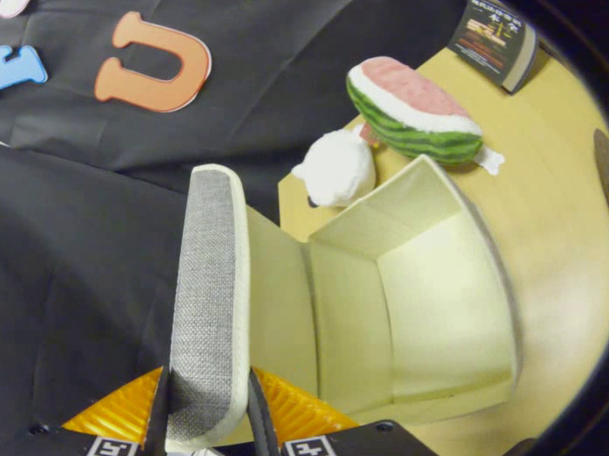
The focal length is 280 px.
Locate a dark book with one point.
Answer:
(493,39)

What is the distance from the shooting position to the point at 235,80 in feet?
2.077

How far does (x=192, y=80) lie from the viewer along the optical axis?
60.9cm

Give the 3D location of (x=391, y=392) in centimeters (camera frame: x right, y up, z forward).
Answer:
(15.0, -26.0, 32.6)

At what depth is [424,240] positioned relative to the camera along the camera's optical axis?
16.00 inches

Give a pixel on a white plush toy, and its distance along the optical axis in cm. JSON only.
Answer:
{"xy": [341, 170], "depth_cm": 50.6}

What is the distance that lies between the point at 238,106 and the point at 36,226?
0.745 m

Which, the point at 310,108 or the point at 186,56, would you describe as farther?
the point at 310,108

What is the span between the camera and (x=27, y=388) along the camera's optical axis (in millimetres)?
360

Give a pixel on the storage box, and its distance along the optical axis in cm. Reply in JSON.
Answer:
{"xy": [436, 300], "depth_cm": 35.6}

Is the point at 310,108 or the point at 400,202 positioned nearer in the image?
the point at 400,202

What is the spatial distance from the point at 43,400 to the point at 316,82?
1.320 m

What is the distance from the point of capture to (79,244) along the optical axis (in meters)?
0.639

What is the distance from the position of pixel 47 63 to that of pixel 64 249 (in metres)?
0.693

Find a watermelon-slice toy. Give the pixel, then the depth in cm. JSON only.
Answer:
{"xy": [410, 113], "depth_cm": 36.6}

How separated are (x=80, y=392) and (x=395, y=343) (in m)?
0.847

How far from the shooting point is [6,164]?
0.510m

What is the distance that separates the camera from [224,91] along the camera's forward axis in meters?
0.658

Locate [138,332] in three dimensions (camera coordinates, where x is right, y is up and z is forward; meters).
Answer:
(-0.476, -0.365, 0.673)

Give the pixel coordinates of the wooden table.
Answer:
[558,213]

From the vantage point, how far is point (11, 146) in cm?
58.0
